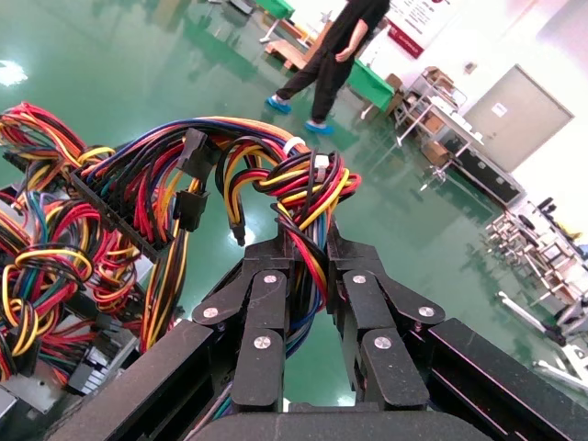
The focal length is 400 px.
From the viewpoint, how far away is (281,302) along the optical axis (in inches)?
3.99

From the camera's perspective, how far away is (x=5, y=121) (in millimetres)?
306

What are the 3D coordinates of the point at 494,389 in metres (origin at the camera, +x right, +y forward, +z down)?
(0.040, 0.081, 0.034)

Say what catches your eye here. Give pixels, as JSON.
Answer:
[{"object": "green floor", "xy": [118, 64]}]

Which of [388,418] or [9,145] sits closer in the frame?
[388,418]

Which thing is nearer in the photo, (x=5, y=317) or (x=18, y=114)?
(x=5, y=317)

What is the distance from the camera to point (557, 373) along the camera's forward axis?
3067 mm

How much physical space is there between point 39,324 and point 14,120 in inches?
7.00

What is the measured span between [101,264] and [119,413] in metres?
0.217

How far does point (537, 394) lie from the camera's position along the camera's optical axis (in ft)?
0.254

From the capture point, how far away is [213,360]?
0.094 m

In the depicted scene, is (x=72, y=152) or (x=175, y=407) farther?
(x=72, y=152)

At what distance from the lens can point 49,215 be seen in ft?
0.716

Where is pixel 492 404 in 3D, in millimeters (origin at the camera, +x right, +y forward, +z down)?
(41, 83, 38)

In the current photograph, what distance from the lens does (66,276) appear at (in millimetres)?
221

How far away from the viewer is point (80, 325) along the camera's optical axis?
0.275 m

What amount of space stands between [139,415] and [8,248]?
0.208 metres
